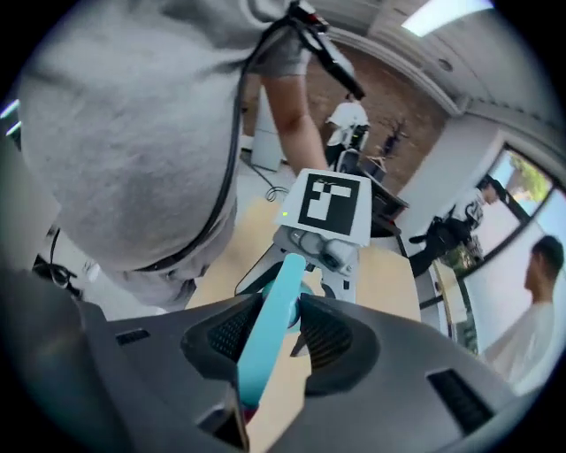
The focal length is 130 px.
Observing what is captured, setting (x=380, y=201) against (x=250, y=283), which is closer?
(x=250, y=283)

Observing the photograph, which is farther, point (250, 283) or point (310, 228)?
point (250, 283)

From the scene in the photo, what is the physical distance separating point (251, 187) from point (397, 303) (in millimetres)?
1989

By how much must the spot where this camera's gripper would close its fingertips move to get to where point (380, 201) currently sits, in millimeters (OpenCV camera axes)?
(423, -170, 373)

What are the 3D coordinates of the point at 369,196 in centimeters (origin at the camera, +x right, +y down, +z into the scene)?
(8.2, -3.0, 11.0)

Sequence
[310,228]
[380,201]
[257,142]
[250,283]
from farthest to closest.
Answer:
[257,142] → [380,201] → [250,283] → [310,228]

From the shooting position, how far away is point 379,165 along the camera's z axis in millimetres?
2013

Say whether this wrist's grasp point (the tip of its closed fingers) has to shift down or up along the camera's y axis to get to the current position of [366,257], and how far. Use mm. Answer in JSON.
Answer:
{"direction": "down", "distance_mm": 80}

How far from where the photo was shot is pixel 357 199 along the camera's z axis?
0.370 feet

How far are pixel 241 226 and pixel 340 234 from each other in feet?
1.43

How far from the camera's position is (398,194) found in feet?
7.84

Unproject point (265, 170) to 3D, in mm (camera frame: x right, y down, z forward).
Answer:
(-283, -1076, 2317)

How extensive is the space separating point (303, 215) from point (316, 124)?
2798mm

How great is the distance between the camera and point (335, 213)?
118 millimetres

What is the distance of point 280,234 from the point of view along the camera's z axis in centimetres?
16.0

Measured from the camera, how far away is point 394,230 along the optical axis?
531mm

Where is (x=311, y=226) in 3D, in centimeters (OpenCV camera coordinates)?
(2.9, -0.2, 12.6)

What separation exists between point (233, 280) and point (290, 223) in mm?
331

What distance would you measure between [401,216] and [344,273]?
310.0 cm

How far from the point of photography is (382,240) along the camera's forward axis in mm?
1935

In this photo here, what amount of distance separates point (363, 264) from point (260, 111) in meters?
2.31

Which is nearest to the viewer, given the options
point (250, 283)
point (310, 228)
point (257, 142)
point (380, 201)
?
point (310, 228)

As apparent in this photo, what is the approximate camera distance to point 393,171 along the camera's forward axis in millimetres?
2140

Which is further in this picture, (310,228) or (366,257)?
(366,257)

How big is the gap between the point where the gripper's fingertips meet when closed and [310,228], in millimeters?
67

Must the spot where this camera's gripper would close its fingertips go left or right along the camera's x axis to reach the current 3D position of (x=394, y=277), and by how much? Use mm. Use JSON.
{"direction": "right", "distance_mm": 565}

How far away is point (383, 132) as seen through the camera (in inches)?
69.25
